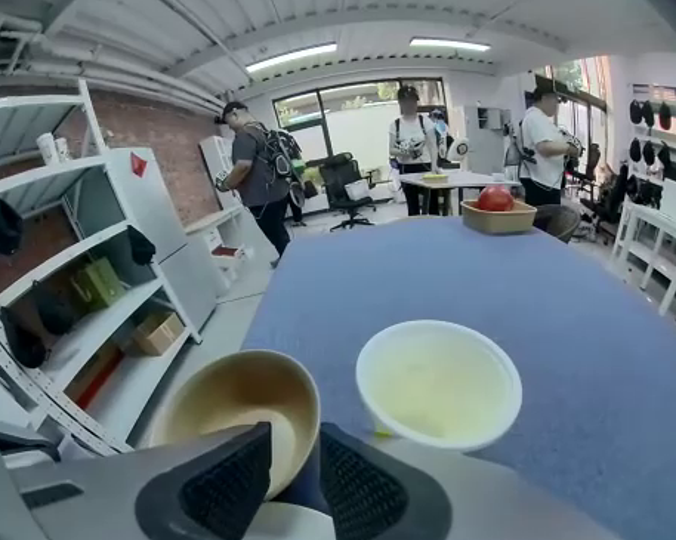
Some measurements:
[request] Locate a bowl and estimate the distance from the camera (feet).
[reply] x=238, y=400, 0.5 feet
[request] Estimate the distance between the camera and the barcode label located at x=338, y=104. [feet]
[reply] No barcode label in this image
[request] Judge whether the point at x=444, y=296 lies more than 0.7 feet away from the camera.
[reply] Yes
